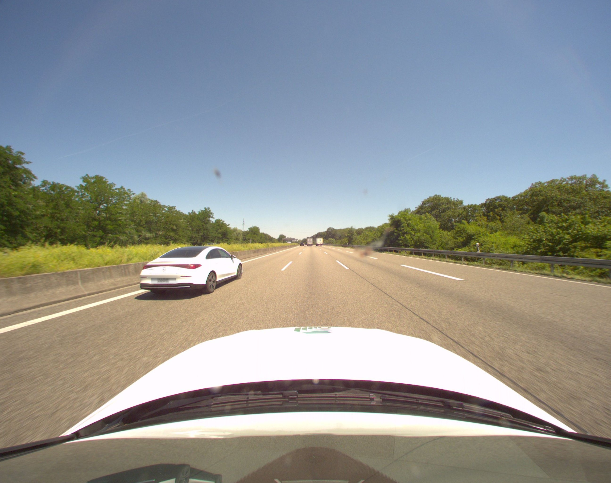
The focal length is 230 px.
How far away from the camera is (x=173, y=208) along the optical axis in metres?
51.7

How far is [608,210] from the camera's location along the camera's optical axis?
32717 millimetres

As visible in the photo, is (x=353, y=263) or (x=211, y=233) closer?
(x=353, y=263)

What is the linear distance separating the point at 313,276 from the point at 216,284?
4388mm

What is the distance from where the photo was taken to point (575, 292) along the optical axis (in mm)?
6533

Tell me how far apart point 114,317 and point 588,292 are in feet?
39.6

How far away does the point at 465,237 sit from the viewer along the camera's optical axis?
64.1 ft

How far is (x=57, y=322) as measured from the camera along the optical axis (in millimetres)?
4513

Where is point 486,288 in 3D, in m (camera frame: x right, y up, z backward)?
(5.54, -1.50, -7.19)

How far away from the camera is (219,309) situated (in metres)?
5.22

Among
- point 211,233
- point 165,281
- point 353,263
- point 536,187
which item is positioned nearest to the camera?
point 165,281

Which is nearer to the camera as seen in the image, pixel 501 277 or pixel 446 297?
pixel 446 297

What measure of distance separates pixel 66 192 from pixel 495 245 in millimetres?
48081

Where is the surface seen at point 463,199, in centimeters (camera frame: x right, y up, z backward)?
(4636, 1195, -6890)

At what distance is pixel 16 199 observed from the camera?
23.1m

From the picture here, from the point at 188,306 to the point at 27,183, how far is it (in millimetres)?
37290

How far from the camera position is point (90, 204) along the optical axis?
106 feet

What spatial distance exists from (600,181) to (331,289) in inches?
2389

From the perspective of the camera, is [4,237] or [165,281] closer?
[165,281]

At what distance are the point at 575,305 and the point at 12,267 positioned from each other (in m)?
13.7

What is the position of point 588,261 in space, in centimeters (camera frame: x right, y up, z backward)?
(1058, -80, -869)

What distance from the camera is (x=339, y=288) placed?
24.4ft

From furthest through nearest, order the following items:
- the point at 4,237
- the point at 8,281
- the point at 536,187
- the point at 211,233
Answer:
the point at 211,233 > the point at 536,187 > the point at 4,237 > the point at 8,281
